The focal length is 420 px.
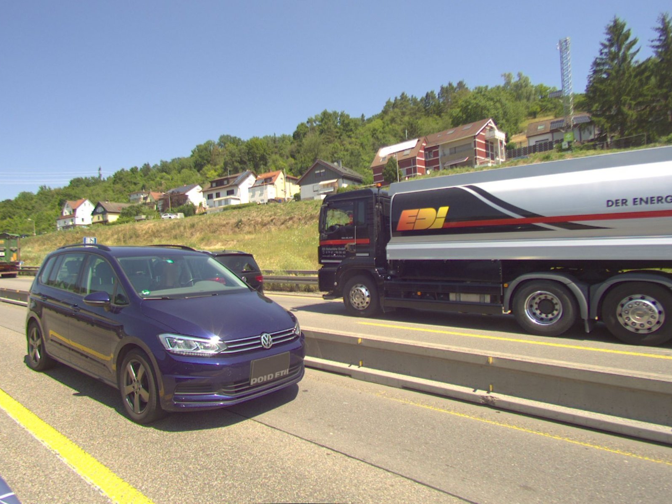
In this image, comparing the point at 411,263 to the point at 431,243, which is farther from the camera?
the point at 411,263

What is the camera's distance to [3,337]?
7.60 metres

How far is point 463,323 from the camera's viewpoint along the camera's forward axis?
8.69 metres

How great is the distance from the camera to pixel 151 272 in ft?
20.6

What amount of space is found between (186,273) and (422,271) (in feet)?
17.0

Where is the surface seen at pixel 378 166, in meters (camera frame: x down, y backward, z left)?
(-14.80, -75.13, -7.53)

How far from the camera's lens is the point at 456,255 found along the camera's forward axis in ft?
28.2

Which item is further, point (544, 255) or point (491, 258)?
point (491, 258)

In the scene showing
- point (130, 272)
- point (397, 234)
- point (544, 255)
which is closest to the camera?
point (130, 272)

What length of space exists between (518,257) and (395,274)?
277 cm

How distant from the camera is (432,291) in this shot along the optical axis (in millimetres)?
8928

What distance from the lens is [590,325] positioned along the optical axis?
24.3ft

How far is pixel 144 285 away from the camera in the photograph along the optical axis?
5026mm

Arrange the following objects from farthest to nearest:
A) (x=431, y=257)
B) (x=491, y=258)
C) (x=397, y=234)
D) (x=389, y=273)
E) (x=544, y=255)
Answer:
1. (x=389, y=273)
2. (x=397, y=234)
3. (x=431, y=257)
4. (x=491, y=258)
5. (x=544, y=255)

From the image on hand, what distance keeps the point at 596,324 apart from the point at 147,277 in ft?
24.2

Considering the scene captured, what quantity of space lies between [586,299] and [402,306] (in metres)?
3.42

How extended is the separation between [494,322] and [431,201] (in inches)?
105

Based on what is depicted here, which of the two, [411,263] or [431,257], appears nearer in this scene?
[431,257]

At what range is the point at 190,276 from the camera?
5702mm

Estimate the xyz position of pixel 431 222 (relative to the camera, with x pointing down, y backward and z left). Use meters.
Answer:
(-0.59, -8.90, -1.98)

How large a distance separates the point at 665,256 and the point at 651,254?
17 cm

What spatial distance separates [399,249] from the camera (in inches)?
371

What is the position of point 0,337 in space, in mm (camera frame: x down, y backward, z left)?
(1590, -7556, 6408)
